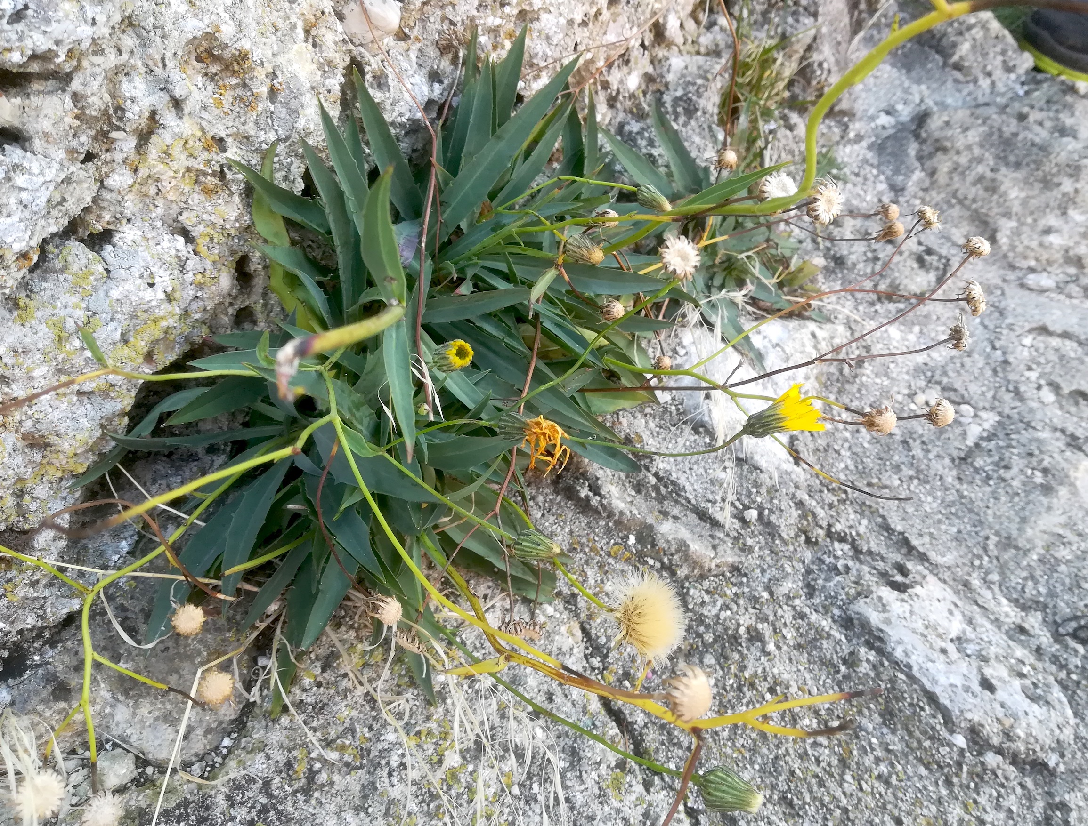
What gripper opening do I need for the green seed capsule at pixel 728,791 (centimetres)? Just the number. 1.0
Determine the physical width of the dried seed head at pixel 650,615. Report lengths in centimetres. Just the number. 2.7
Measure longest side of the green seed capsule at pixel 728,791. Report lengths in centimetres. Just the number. 1.8
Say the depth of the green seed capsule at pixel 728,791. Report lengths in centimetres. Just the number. 19.4
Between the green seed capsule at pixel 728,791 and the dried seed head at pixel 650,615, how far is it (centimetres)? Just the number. 5.4
